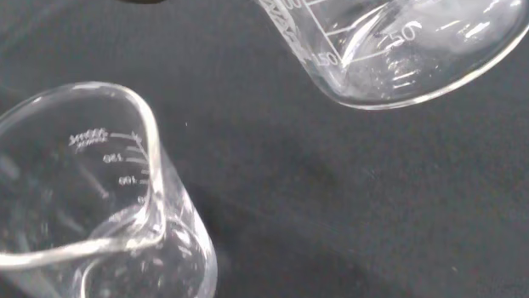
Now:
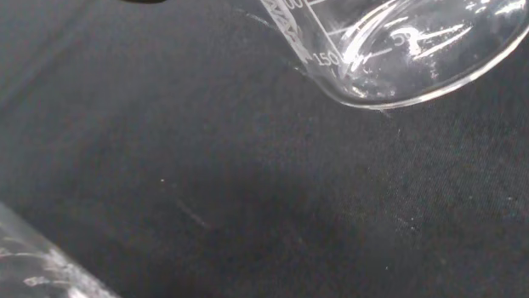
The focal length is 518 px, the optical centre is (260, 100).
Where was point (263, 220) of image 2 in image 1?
[268, 161]
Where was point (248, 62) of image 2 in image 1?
[254, 38]
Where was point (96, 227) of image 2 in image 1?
hidden
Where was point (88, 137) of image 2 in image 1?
[113, 78]
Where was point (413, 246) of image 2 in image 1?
[375, 189]
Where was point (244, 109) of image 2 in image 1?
[251, 76]
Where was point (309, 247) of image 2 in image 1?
[303, 183]
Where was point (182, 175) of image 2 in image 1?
[201, 121]
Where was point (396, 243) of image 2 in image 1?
[364, 187]
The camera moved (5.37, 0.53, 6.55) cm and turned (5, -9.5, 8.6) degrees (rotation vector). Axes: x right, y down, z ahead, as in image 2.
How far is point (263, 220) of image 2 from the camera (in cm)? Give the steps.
Match in image 1: (268, 161)
Lens distortion: small
With the camera's turn undone = (268, 161) rotated by (-5, 9.5, -8.6) degrees = (368, 200)
Shift in x = 368 − 263 = 105 px
Pixels from centre = 368 − 260 = 108 px
Depth = (focal length × move right − pixels from centre × move ahead) / shift = (518 × 5.37 − 108 × 6.55) / 105 = (2781.66 − 707.4) / 105 = 2074.26 / 105 = 19.8 cm
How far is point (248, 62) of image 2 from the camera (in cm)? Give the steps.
Match in image 1: (254, 38)
Lens distortion: small
With the camera's turn undone = (254, 38) rotated by (-5, 9.5, -8.6) degrees = (334, 78)
Shift in x = 334 − 248 = 86 px
Pixels from centre = 334 − 260 = 74 px
Depth = (focal length × move right − pixels from centre × move ahead) / shift = (518 × 5.37 − 74 × 6.55) / 86 = (2781.66 − 484.7) / 86 = 2296.96 / 86 = 26.7 cm
